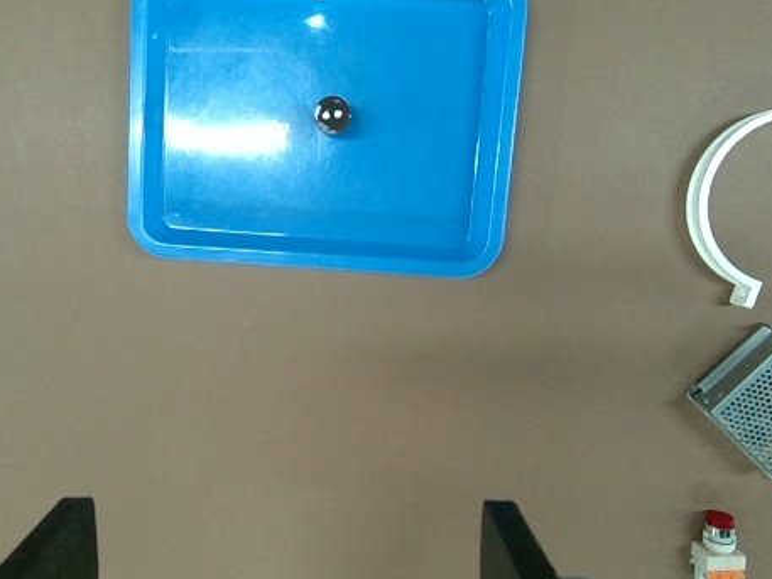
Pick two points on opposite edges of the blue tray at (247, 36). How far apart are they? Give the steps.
True size: about 33.5 cm
Edge pixels: (130, 97), (514, 123)
Size in pixels = sqrt((514 - 130)^2 + (123 - 97)^2) = 385 px
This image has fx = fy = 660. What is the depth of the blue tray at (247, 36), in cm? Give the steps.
Depth = focal length * true size / size in pixels = 660 * 33.5 / 385 = 57.4 cm
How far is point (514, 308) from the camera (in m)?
0.617
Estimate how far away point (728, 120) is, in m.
0.586
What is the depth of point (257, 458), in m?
0.645
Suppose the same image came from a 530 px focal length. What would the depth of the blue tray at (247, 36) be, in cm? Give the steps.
Depth = focal length * true size / size in pixels = 530 * 33.5 / 385 = 46.1 cm
